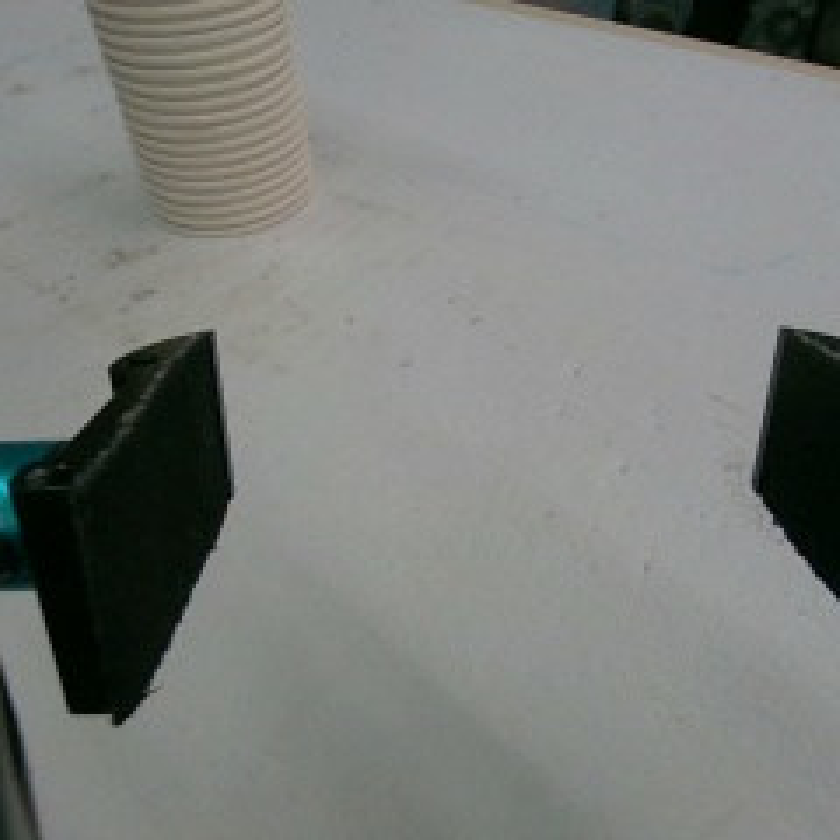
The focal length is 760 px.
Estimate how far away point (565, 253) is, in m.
0.30
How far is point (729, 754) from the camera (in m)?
0.16
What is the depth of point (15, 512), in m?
0.07
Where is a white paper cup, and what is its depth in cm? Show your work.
Pixel: (201, 57)
Edge pixels: (127, 122), (300, 97)
Size in the image = sqrt((300 - 127)^2 + (122 - 97)^2) = 175 px
Physical size: about 6.8 cm
Depth = focal length * physical size / size in the image = 760 * 6.8 / 175 = 29.5 cm
